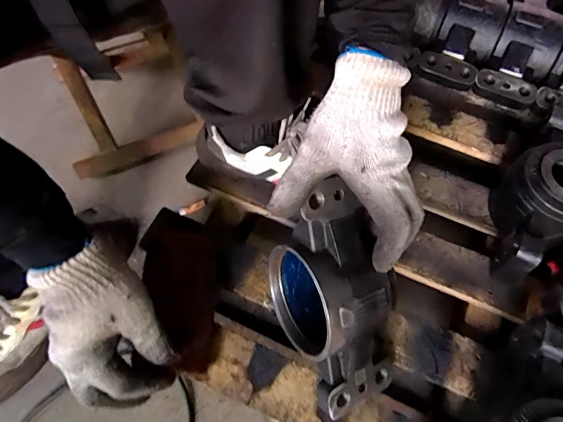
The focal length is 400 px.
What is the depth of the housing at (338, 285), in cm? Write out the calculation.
Opposite edges: (303, 203), (385, 389)
Physical size ~ 20.5 cm
Apparent size = sqrt((385 - 303)**2 + (389 - 203)**2) = 203 px
Depth = focal length * physical size / apparent size = 400 * 20.5 / 203 = 40.4 cm
